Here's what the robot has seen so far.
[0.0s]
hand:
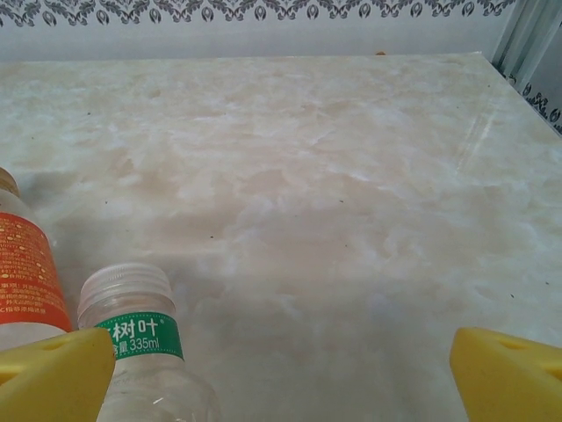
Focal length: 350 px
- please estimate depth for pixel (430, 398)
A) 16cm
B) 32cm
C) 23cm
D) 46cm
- A)
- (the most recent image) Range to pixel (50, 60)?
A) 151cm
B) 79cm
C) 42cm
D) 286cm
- C)
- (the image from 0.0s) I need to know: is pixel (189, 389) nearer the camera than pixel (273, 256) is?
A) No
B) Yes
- B)
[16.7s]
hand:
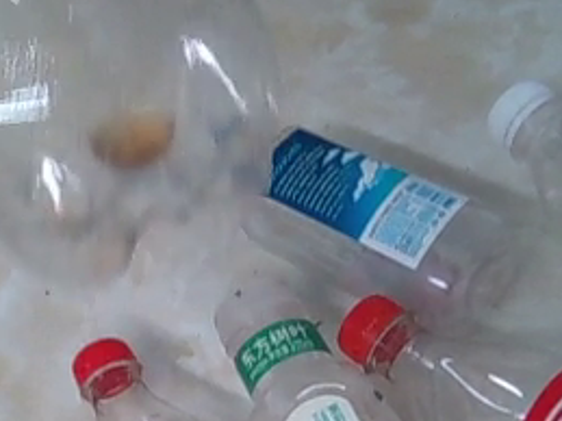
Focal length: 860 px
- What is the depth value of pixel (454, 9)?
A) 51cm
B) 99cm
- A)
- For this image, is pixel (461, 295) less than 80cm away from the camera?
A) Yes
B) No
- A)
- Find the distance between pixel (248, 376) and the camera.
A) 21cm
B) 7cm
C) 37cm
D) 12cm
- C)
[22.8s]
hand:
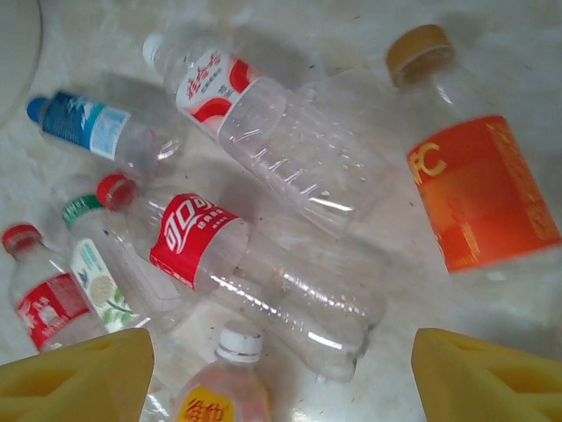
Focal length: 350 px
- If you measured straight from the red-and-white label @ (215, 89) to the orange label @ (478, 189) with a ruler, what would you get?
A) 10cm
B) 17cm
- B)
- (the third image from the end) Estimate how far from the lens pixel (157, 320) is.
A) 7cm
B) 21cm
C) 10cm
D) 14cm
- D)
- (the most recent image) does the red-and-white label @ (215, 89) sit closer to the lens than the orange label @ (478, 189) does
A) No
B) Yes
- A)
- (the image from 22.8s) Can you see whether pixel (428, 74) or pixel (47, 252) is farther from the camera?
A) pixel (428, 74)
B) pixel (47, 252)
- B)
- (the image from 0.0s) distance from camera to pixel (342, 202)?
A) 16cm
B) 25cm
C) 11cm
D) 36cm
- B)
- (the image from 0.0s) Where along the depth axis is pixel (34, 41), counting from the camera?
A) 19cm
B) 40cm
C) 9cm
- B)
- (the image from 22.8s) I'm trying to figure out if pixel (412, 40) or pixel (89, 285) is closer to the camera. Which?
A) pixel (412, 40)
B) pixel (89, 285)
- A)
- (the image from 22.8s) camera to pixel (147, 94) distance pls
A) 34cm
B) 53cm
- A)
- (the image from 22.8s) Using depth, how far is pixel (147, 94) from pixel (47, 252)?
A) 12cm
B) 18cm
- B)
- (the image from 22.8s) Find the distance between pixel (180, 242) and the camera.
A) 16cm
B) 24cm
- B)
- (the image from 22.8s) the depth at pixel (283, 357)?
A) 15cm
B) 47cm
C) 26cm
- C)
